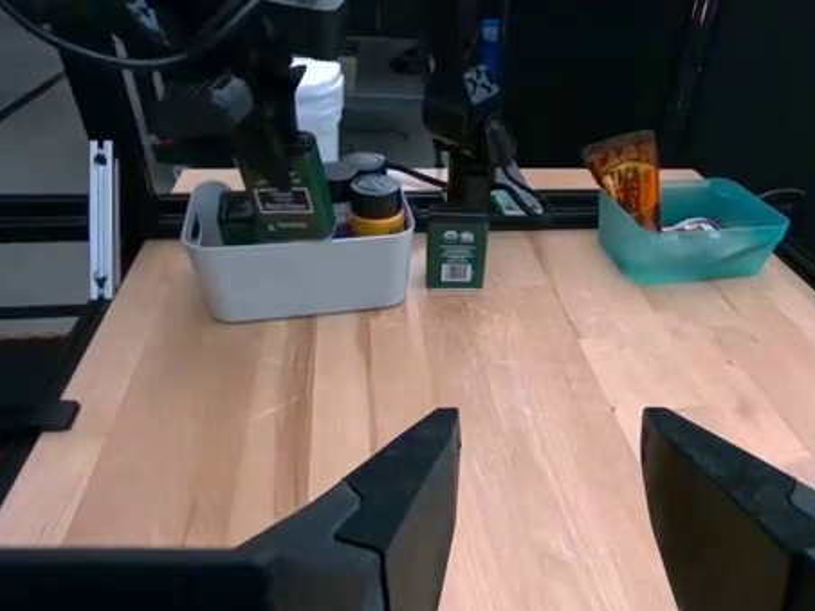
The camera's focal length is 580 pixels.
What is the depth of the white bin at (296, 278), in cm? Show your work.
True size: about 18.3 cm
Edge pixels: (186, 247), (408, 275)
Apparent size = sqrt((408 - 186)^2 + (275 - 247)^2) = 224 px
Distance from the camera = focal length * true size / apparent size = 580 * 18.3 / 224 = 47.4 cm
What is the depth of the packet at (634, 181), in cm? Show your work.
True size: about 6.2 cm
Edge pixels: (601, 186), (659, 179)
Apparent size = sqrt((659 - 601)^2 + (186 - 179)^2) = 58 px
Distance from the camera = focal length * true size / apparent size = 580 * 6.2 / 58 = 62.0 cm
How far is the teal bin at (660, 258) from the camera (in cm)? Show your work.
True size: about 20.3 cm
Edge pixels: (599, 238), (787, 222)
Apparent size = sqrt((787 - 599)^2 + (238 - 222)^2) = 189 px
Distance from the camera = focal length * true size / apparent size = 580 * 20.3 / 189 = 62.3 cm
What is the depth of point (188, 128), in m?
0.344
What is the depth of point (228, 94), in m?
0.342
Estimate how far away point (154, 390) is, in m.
0.445
